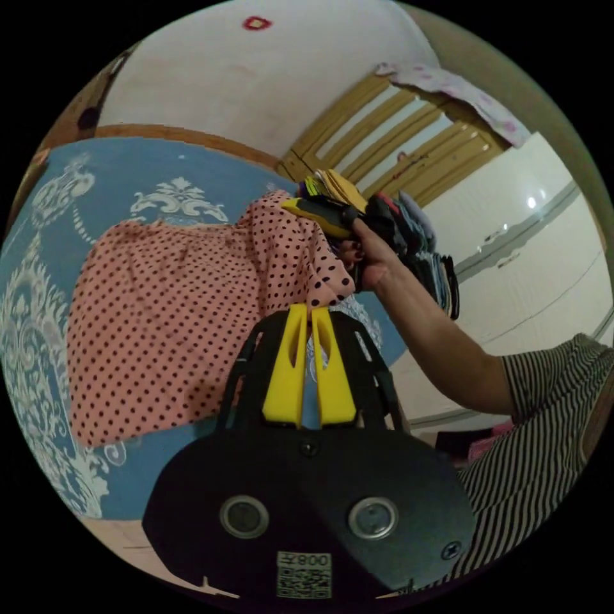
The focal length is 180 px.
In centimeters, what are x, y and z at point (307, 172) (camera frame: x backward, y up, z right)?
(-189.1, 179.1, -3.5)

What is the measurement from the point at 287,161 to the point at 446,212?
2227 millimetres

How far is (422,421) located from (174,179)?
2206mm

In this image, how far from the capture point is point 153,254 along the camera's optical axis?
24.8 centimetres

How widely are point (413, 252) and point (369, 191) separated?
951mm

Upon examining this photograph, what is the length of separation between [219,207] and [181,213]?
0.405 ft

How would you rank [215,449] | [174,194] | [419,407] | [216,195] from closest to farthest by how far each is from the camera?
[215,449]
[174,194]
[216,195]
[419,407]

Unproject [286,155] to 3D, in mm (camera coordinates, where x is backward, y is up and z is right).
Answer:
(-2033, 2304, -350)

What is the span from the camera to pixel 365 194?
1.516m

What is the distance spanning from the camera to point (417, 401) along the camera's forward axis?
4.414ft

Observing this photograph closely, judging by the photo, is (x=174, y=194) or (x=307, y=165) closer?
(x=174, y=194)

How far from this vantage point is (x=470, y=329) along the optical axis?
3.556ft

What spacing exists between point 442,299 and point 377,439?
1.111m

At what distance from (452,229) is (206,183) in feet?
5.156

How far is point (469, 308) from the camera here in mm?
1072

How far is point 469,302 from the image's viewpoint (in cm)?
106.6

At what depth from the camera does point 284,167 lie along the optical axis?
2.104 metres

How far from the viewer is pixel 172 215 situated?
0.320 metres

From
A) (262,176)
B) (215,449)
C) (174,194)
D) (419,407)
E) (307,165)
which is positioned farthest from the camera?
(307,165)

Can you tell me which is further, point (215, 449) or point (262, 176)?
point (262, 176)

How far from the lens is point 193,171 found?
40.4 centimetres

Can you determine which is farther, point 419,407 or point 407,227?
point 419,407

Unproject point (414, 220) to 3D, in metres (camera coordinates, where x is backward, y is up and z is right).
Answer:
(-0.941, 0.580, 0.655)
